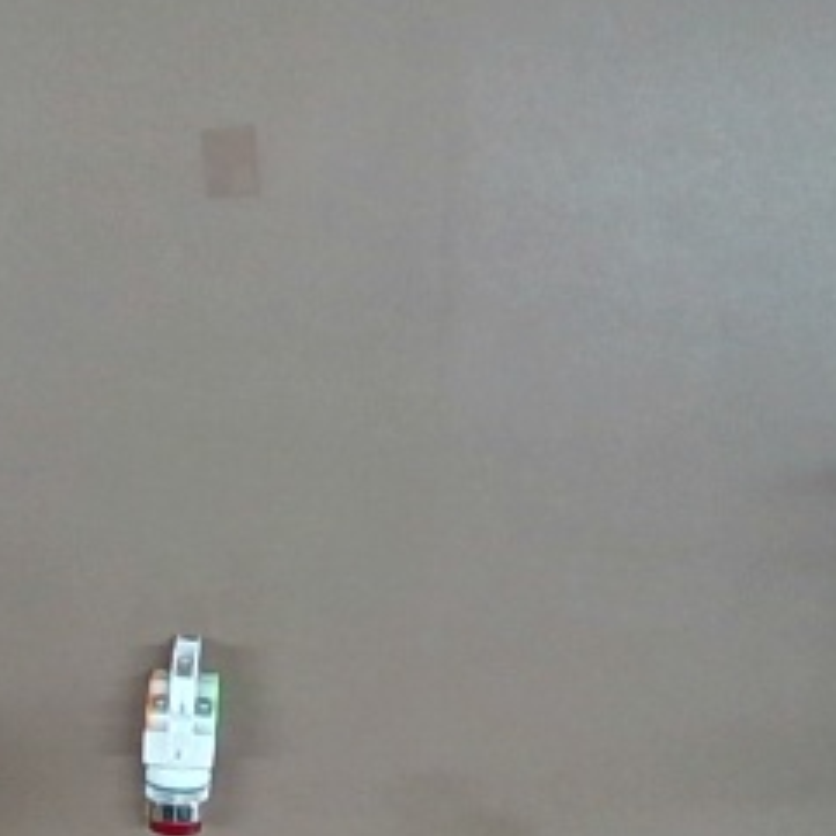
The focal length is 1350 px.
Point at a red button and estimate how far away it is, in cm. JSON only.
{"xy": [182, 737], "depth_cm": 56.4}
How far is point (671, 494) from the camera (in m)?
0.593
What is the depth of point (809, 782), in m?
0.606
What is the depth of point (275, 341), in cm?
58.4
